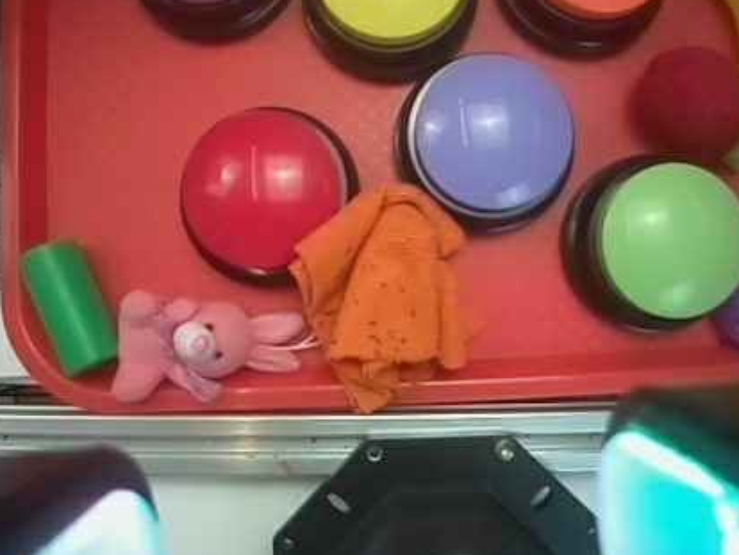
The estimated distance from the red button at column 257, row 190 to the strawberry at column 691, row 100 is 20.0 cm.
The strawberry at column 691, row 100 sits 25.5 cm from the camera.
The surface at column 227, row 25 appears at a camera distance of 29.3 cm.
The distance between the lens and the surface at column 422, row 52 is 27.8 cm.
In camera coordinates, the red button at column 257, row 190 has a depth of 26.7 cm.
